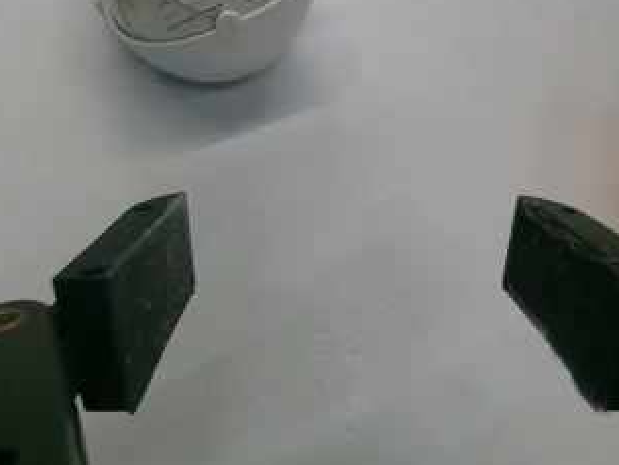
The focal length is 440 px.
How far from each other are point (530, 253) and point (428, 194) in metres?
0.095

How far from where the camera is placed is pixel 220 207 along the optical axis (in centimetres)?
17.9

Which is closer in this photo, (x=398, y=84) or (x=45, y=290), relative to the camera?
(x=45, y=290)

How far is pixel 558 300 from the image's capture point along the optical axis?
87 mm

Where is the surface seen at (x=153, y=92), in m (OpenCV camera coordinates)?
(-0.072, -0.064, 0.206)

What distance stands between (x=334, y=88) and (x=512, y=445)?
0.167m

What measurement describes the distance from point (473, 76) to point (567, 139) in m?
0.057

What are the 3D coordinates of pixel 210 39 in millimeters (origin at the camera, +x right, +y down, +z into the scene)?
(-37, -72, 165)

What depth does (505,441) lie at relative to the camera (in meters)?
0.142

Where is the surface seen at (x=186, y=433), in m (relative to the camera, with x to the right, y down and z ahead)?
(-0.038, 0.062, 0.138)

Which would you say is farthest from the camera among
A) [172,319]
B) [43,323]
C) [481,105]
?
[481,105]

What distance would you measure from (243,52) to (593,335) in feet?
0.500

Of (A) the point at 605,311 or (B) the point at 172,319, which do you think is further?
(B) the point at 172,319

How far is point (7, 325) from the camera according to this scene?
7.0 centimetres

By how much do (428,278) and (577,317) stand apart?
0.287 feet

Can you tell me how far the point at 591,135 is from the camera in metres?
0.215

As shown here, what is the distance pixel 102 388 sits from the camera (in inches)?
3.03

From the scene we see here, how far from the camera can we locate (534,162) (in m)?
0.203

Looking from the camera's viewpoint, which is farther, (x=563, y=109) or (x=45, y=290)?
(x=563, y=109)

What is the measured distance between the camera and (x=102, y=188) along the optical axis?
179mm

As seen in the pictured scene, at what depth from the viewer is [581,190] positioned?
197 mm

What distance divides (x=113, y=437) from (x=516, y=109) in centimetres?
22.3

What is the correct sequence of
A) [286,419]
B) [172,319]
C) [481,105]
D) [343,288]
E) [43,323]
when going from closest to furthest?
[43,323], [172,319], [286,419], [343,288], [481,105]
